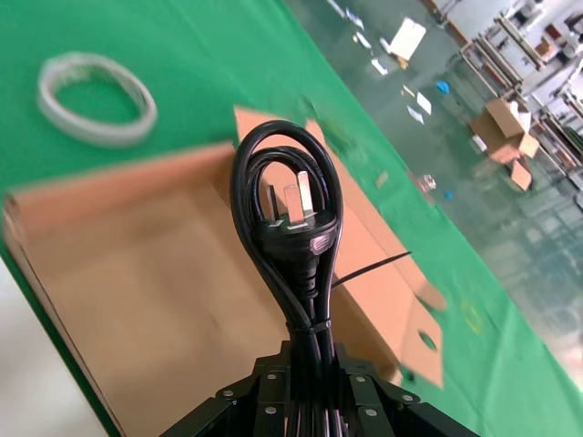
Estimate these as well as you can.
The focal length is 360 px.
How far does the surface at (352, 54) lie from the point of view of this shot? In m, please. ~3.22 m
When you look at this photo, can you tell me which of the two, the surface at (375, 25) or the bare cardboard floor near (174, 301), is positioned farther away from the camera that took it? The surface at (375, 25)
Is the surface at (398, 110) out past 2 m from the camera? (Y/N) Y
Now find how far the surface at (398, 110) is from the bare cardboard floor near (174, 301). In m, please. ~3.26 m
